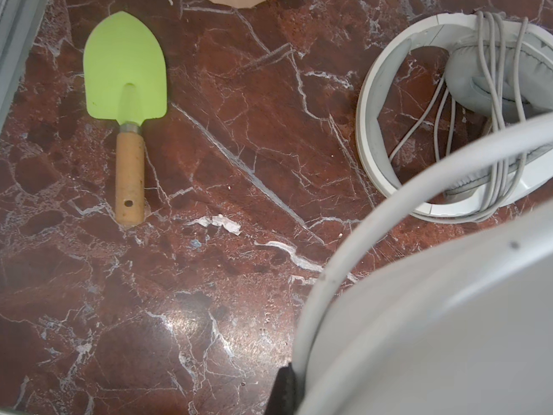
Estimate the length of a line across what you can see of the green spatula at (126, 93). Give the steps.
Real size ~ 19.3 cm
Opposite edges: (120, 12), (136, 224)
Apparent size = sqrt((136 - 120)**2 + (224 - 12)**2) = 213 px
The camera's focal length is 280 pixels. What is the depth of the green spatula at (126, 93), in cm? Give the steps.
Distance = focal length * real size / apparent size = 280 * 19.3 / 213 = 25.4 cm
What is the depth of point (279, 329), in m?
0.32
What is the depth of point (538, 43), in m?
0.24
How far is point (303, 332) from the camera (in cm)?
8.1
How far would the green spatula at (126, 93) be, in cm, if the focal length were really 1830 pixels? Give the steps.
Distance = focal length * real size / apparent size = 1830 * 19.3 / 213 = 165.8 cm
